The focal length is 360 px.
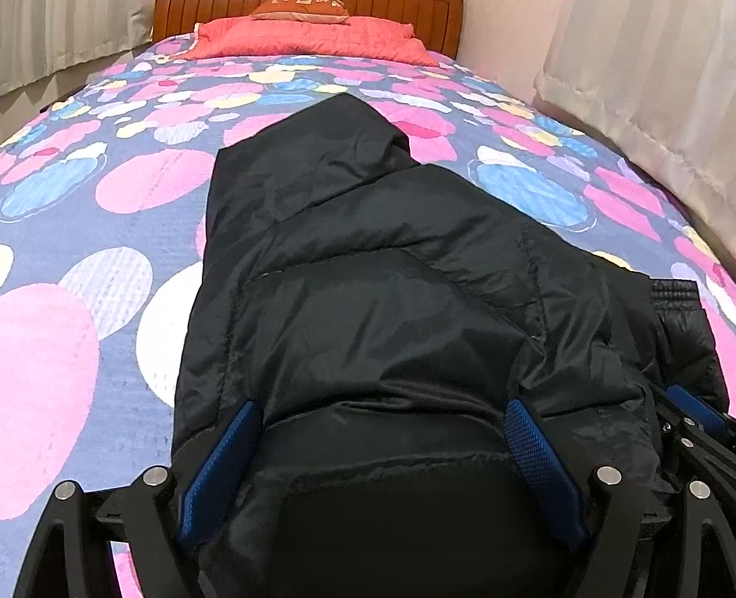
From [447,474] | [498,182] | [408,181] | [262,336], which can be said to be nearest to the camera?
[447,474]

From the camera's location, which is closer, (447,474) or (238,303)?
(447,474)

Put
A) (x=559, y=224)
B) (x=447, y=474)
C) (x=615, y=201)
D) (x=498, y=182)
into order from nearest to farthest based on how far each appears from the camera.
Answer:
(x=447, y=474) → (x=559, y=224) → (x=498, y=182) → (x=615, y=201)

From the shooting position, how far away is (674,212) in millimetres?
474

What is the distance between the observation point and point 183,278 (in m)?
0.21

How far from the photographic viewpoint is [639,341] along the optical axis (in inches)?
6.02

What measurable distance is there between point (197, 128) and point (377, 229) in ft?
1.34

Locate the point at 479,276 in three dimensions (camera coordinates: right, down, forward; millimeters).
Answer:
(38, -8, 116)

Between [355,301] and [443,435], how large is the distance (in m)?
0.05

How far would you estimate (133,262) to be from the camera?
0.22m

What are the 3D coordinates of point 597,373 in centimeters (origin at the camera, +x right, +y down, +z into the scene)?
(7.8, 2.5, 10.1)

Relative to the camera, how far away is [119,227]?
0.24 meters

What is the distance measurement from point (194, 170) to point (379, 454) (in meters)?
0.33

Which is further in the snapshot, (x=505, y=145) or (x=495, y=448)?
(x=505, y=145)

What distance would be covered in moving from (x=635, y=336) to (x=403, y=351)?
0.14 m

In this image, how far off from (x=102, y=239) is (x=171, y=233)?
2.54 inches

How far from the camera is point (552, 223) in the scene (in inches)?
12.89

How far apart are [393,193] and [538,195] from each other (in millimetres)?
315

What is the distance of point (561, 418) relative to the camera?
10.2cm

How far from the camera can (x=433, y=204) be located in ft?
0.41

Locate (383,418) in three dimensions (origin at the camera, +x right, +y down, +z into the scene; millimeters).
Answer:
(4, 34, 98)

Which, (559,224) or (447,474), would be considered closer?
(447,474)

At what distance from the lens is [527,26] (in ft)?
2.81
